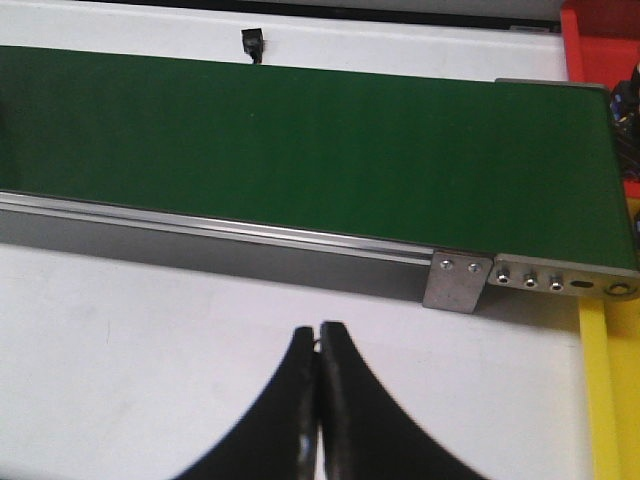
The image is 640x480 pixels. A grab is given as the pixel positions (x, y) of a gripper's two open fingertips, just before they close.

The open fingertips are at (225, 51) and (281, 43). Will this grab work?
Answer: Yes

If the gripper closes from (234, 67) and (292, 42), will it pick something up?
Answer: No

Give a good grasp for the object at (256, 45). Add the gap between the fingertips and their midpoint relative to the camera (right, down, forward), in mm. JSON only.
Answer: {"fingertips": [[234, 50], [273, 45]], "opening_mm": 41, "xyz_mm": [-65, -187, 512]}

